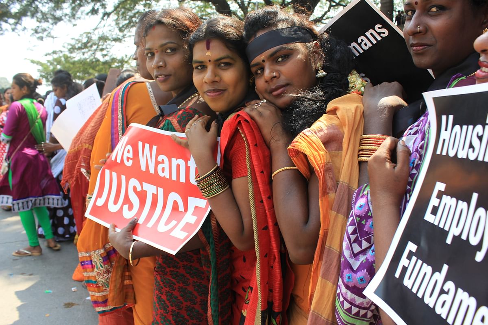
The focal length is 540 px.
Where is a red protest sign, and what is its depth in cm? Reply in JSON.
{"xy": [150, 189], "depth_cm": 145.4}
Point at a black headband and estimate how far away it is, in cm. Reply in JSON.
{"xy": [277, 40], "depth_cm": 129.8}
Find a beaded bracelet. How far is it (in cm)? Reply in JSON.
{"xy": [212, 183], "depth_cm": 128.8}
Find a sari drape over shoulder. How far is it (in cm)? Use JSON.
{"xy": [81, 163], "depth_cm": 174.3}
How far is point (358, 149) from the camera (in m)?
1.097
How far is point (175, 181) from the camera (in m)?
1.416
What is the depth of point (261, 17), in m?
1.325
